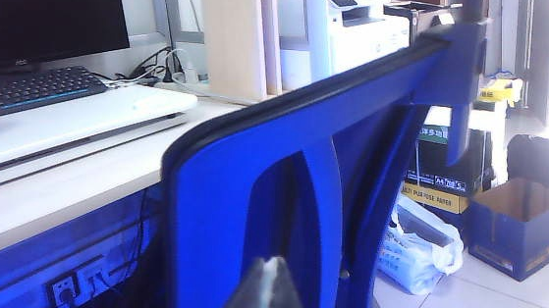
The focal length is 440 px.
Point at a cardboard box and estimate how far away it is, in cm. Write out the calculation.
Position in the image: (519, 226)
Endpoints: (503, 272), (533, 182)
Size in the image = sqrt((533 - 503)^2 + (272 - 182)^2) = 95 px
True size ≈ 33.8 cm
Depth = focal length * true size / size in the image = 440 * 33.8 / 95 = 156.5 cm
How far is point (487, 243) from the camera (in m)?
1.529
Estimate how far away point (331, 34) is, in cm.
105.4
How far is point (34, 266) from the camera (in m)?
1.158
